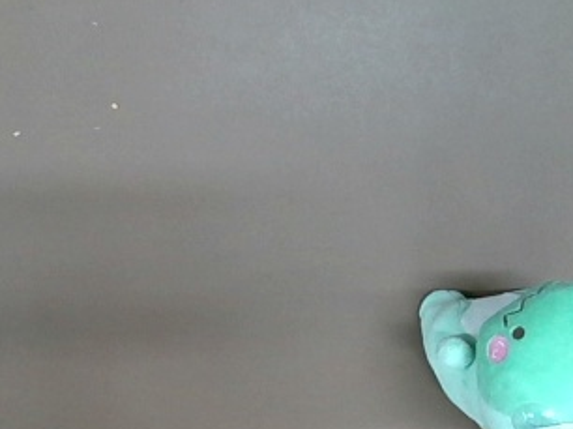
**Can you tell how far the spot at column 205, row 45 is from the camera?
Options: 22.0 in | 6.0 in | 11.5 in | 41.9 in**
22.0 in

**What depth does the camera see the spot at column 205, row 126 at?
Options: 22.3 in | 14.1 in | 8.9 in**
22.3 in

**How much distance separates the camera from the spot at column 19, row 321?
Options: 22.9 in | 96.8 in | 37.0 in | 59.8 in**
22.9 in

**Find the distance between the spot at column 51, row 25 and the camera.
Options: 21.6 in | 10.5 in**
21.6 in

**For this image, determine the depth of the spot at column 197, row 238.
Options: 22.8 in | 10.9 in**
22.8 in

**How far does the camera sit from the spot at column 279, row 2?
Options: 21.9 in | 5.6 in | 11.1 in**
21.9 in

